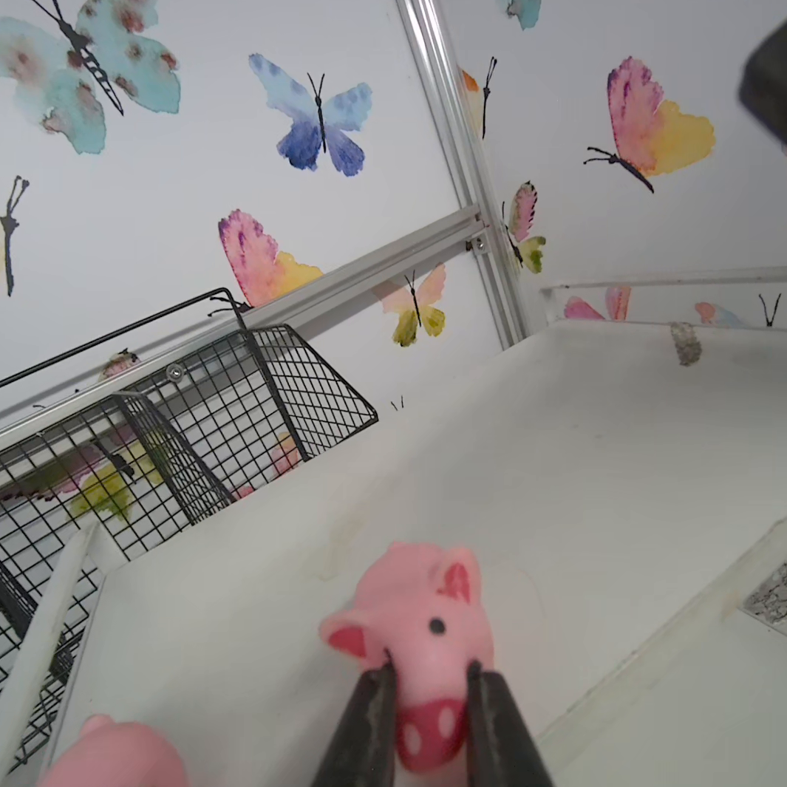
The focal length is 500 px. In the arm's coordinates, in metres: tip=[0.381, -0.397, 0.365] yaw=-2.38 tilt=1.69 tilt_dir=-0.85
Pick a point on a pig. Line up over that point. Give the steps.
Pig: pixel (421, 615)
Where the gripper would land: (425, 689)
Offset right in the image ≈ 0.003 m
Offset up in the image ≈ 0.005 m
Image right, in the arm's axes = (cos(yaw), sin(yaw)) = (cos(-2.38), sin(-2.38)) = (-0.724, -0.690)
Image up, in the arm's axes = (-sin(yaw), cos(yaw)) = (0.690, -0.724)
Move = offset right · image right + offset up · image up = 0.003 · (-0.724, -0.690) + 0.005 · (0.690, -0.724) = (0.001, -0.006) m
Target = tip + move = (0.381, -0.397) + (0.001, -0.006) = (0.382, -0.403) m
Length of the move = √(0.001² + (-0.006)²) = 0.006 m
Already lined up (within 0.02 m)? 0.006 < 0.02, so yes
